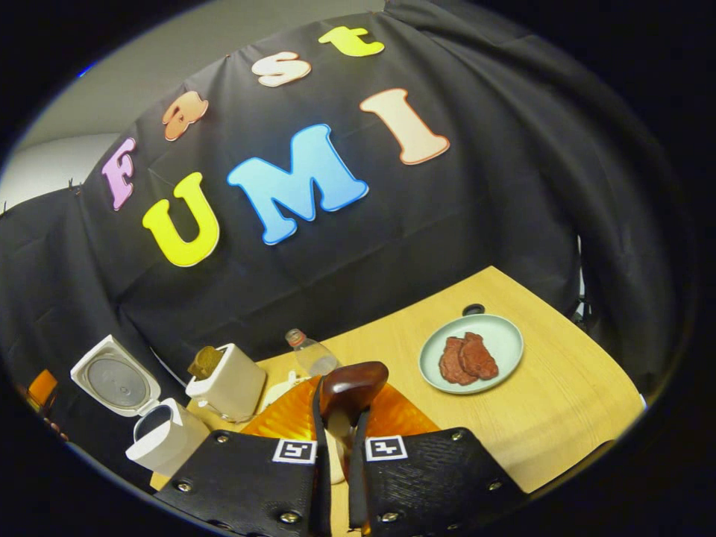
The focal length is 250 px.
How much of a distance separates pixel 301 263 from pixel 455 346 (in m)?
0.489

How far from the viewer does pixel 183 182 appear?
612 mm

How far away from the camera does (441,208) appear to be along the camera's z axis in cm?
65.4

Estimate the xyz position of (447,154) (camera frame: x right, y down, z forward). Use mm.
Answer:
(271, -383, 607)

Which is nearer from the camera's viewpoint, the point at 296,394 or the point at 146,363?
the point at 296,394

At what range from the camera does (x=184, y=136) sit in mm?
563

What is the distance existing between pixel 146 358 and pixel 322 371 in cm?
94.5

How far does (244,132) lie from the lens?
22.93 inches

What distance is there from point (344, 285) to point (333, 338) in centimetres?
18.6

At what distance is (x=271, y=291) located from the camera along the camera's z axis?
2.356 ft

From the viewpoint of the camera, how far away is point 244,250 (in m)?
0.682

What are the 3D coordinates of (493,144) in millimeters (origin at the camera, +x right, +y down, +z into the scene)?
(426, -431, 561)

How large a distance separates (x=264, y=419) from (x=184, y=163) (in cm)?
89.7

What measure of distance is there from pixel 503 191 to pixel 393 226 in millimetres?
384

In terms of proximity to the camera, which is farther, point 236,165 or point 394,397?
point 236,165

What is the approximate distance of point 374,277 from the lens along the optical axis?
711mm

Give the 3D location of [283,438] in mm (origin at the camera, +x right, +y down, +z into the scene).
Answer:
(-27, 74, 67)

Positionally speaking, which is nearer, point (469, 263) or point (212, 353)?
point (212, 353)

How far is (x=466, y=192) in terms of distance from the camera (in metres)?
0.639

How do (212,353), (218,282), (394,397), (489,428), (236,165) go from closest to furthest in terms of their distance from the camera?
(394,397), (489,428), (212,353), (236,165), (218,282)

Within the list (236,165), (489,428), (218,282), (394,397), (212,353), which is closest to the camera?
(394,397)

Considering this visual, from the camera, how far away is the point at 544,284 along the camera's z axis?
26.51 inches

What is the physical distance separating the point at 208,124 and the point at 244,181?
317 mm
